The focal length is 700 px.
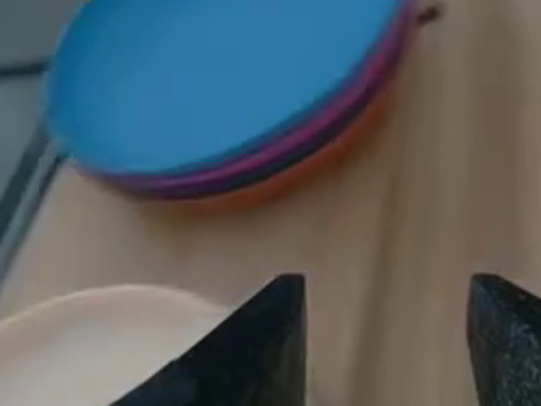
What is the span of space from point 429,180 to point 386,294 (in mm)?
68

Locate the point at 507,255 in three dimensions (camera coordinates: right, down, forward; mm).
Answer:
(112, 25, 320)

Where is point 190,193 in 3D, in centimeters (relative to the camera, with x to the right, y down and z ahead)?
(-3.8, -0.5, 34.3)

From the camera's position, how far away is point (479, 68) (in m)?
0.393

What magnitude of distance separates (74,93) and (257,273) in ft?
0.537

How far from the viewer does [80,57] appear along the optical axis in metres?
0.444

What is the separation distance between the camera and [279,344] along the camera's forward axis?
3.14 inches

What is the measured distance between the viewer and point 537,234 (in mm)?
321

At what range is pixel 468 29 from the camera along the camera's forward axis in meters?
0.413

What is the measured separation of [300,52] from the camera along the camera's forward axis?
0.373 meters

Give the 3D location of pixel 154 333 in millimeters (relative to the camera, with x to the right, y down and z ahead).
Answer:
(-51, 58, 319)

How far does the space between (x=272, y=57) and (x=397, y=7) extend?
83mm

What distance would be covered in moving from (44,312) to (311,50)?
18.6 cm

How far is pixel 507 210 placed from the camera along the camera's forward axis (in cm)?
33.4

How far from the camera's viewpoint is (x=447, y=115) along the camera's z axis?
0.382m

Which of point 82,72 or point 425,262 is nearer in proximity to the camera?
point 425,262

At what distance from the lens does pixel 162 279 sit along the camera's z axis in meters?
0.384

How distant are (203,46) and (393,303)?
7.46 inches

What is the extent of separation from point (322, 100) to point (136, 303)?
0.409 ft

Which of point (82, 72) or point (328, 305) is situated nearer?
point (328, 305)
